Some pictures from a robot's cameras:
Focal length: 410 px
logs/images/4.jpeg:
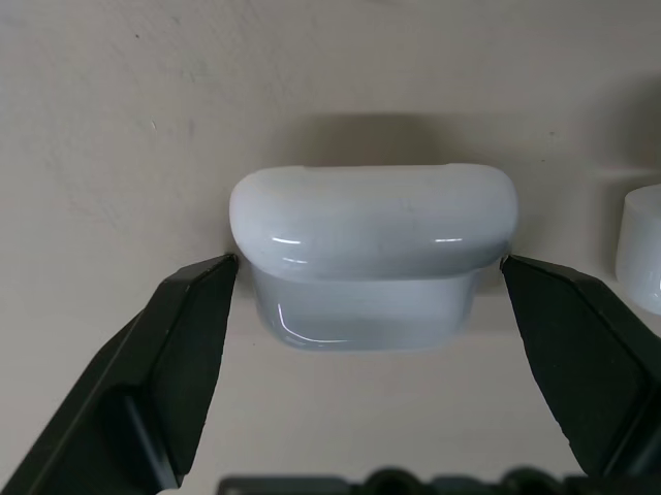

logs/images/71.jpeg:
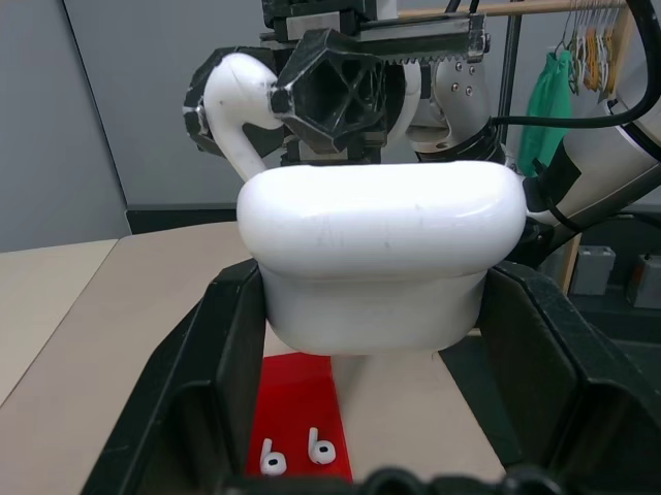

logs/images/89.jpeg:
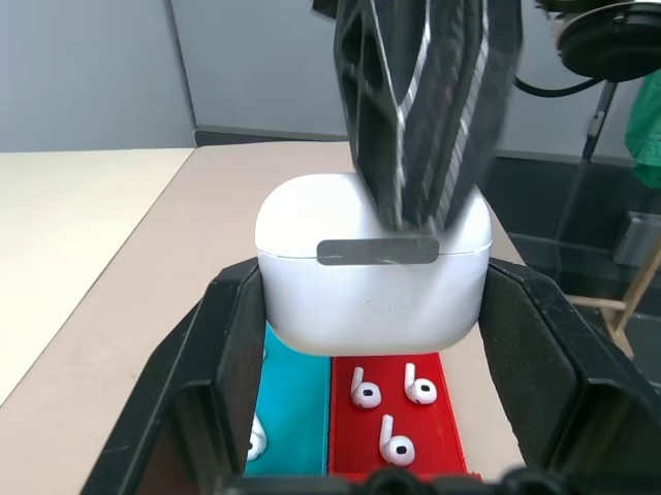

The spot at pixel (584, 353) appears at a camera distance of 62 mm.
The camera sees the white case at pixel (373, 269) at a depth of 83 mm.
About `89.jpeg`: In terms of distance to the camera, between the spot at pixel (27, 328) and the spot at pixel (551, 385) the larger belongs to the spot at pixel (27, 328).
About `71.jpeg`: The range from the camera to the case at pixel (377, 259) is 73 mm.
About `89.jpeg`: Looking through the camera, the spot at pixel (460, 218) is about 78 mm away.
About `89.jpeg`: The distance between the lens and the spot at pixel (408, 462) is 207 mm.
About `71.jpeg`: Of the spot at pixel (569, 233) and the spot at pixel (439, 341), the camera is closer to the spot at pixel (439, 341).
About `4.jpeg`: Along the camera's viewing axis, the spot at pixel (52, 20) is 78 mm out.
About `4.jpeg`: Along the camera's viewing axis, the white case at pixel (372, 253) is 74 mm out.
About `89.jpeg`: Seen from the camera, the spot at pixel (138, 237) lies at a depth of 440 mm.
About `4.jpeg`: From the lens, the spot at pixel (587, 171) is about 94 mm away.
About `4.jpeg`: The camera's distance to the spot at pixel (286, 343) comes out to 98 mm.
